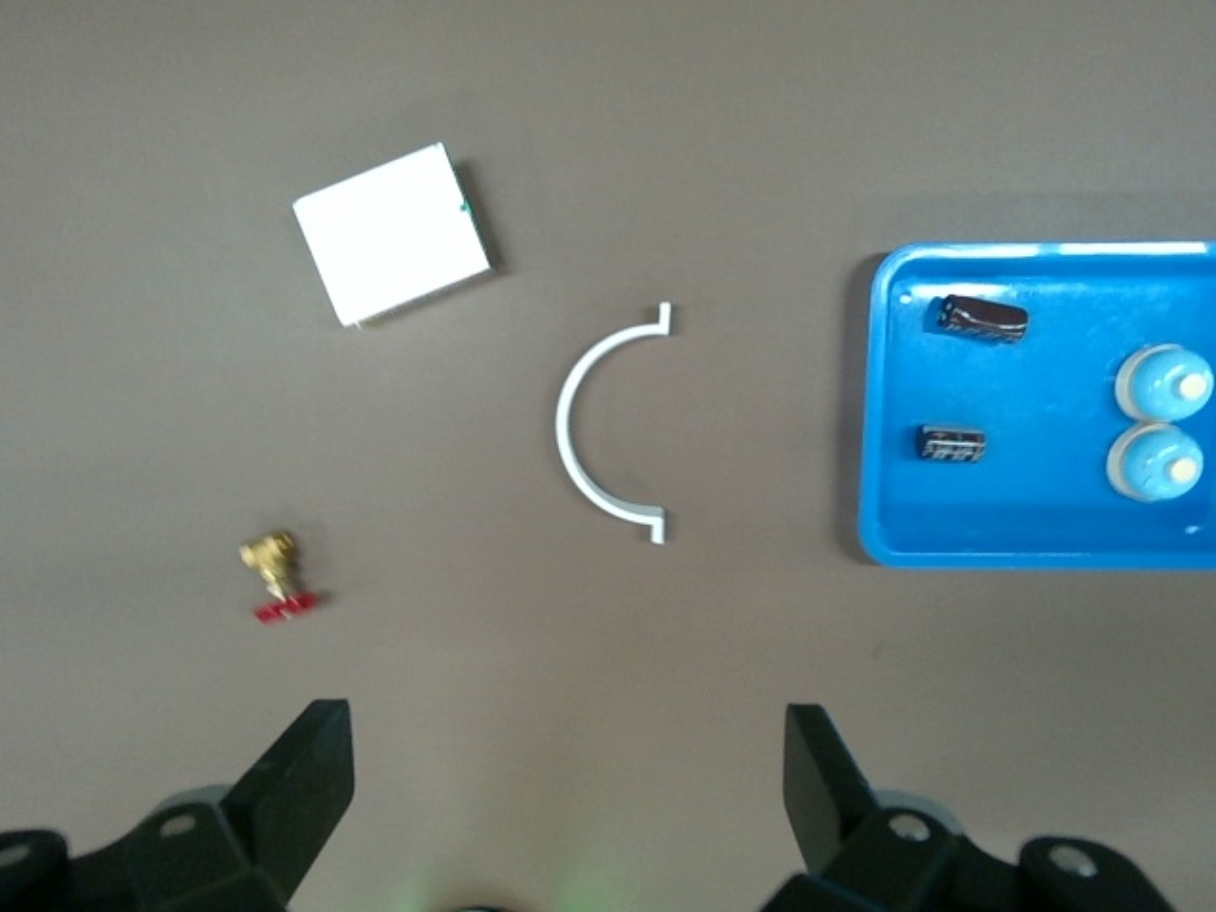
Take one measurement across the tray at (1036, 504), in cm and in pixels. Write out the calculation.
Actual size ~ 26.1 cm
Opposite edges: (1037, 244), (1037, 567)
Size in the image = 567 - 244 = 323 px
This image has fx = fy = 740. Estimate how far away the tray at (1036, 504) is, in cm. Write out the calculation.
Depth = focal length * actual size / size in the image = 740 * 26.1 / 323 = 59.8 cm
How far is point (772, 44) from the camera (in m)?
0.58
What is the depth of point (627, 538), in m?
0.65
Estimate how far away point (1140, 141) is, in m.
0.58
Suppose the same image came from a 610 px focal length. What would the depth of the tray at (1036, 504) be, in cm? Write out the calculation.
Depth = focal length * actual size / size in the image = 610 * 26.1 / 323 = 49.3 cm
